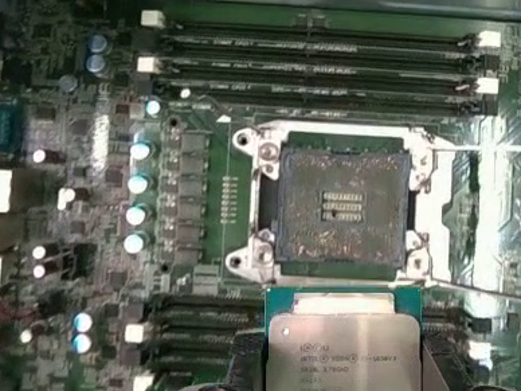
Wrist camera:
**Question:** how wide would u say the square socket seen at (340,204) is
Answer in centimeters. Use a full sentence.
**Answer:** A grasp on the square socket seen at (340,204) requires a jaw opening of about 5.8 centimeters.

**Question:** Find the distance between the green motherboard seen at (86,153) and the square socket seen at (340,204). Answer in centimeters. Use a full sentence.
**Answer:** The green motherboard seen at (86,153) and the square socket seen at (340,204) are 11.8 centimeters apart.

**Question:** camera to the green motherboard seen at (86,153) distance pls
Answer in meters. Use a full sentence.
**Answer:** The green motherboard seen at (86,153) lies at roughly 0.242 meters from the camera.

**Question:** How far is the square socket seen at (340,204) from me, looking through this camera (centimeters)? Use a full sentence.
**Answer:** From the lens, the square socket seen at (340,204) is about 24.3 centimeters away.

